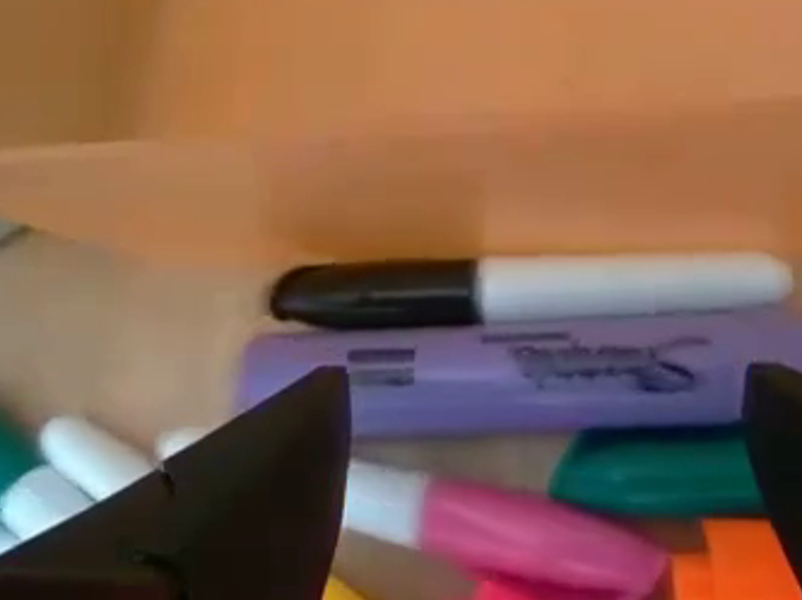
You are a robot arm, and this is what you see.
Prompt: After an up-down flip of the picture, where would the purple marker @ column 634, row 367 sit relative to the pink marker @ column 499, row 528: left or right?
Response: Right

Prompt: With pixel x growing to the right, is the x of the purple marker @ column 634, row 367 minus the x of the pink marker @ column 499, row 528 negative or positive?
Response: Positive

